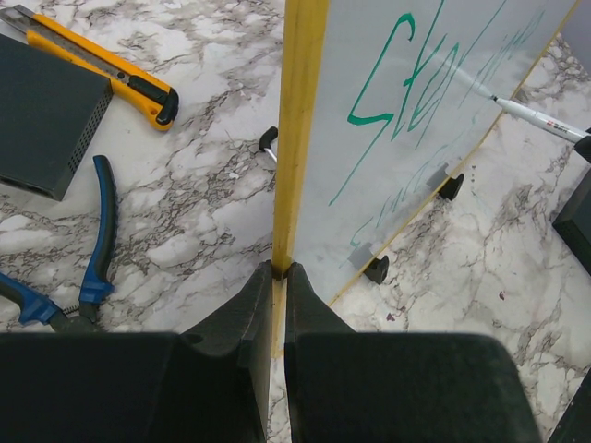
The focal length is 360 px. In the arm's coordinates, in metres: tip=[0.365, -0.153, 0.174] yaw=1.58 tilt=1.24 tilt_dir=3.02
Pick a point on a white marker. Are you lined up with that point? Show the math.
White marker: at (545, 122)
Spot straight below the gripper: (282, 271)
Offset right in the image ≈ 0.205 m
Offset up in the image ≈ 0.130 m
Image right, in the arm's axes = (cos(yaw), sin(yaw)) = (cos(1.58), sin(1.58)) = (-0.009, 1.000)
Image up, in the arm's axes = (-sin(yaw), cos(yaw)) = (-1.000, -0.009)
Move = offset right * image right + offset up * image up = 0.205 * (-0.009, 1.000) + 0.130 * (-1.000, -0.009) = (-0.132, 0.204) m
New position = tip + move = (0.365, -0.153) + (-0.132, 0.204) = (0.233, 0.051) m
Distance to move = sqrt((-0.132)^2 + 0.204^2) = 0.243 m
Lined up (within 0.02 m)? 0.243 >= 0.02, so no
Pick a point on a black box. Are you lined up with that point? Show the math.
Black box: at (56, 101)
Spot straight below the gripper: (282, 271)
Offset right in the image ≈ -0.134 m
Offset up in the image ≈ 0.140 m
Image right, in the arm's axes = (cos(yaw), sin(yaw)) = (cos(1.58), sin(1.58)) = (-0.009, 1.000)
Image up, in the arm's axes = (-sin(yaw), cos(yaw)) = (-1.000, -0.009)
Move = offset right * image right + offset up * image up = -0.134 * (-0.009, 1.000) + 0.140 * (-1.000, -0.009) = (-0.139, -0.135) m
New position = tip + move = (0.365, -0.153) + (-0.139, -0.135) = (0.226, -0.288) m
Distance to move = sqrt((-0.139)^2 + (-0.135)^2) = 0.194 m
Lined up (within 0.02 m)? 0.194 >= 0.02, so no
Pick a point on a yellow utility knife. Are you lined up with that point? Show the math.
Yellow utility knife: at (134, 85)
Spot straight below the gripper: (282, 271)
Offset right in the image ≈ -0.086 m
Offset up in the image ≈ 0.172 m
Image right, in the arm's axes = (cos(yaw), sin(yaw)) = (cos(1.58), sin(1.58)) = (-0.009, 1.000)
Image up, in the arm's axes = (-sin(yaw), cos(yaw)) = (-1.000, -0.009)
Move = offset right * image right + offset up * image up = -0.086 * (-0.009, 1.000) + 0.172 * (-1.000, -0.009) = (-0.171, -0.088) m
New position = tip + move = (0.365, -0.153) + (-0.171, -0.088) = (0.194, -0.241) m
Distance to move = sqrt((-0.171)^2 + (-0.088)^2) = 0.192 m
Lined up (within 0.02 m)? 0.192 >= 0.02, so no
